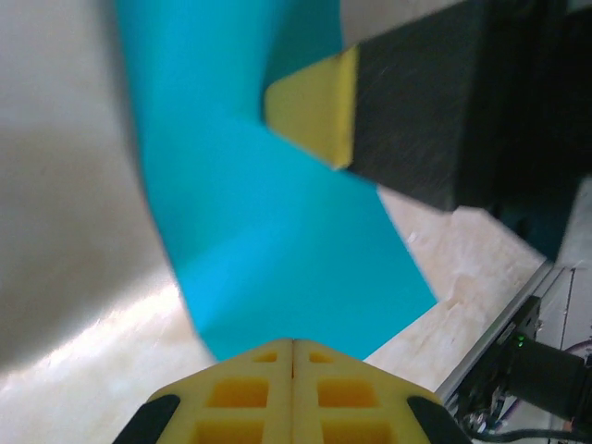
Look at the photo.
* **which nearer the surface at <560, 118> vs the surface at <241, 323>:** the surface at <560, 118>
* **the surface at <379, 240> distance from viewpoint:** 193 mm
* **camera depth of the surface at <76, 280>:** 99 mm
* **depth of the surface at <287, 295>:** 154 mm
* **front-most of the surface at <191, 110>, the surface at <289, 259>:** the surface at <191, 110>
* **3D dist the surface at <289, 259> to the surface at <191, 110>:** 70 mm
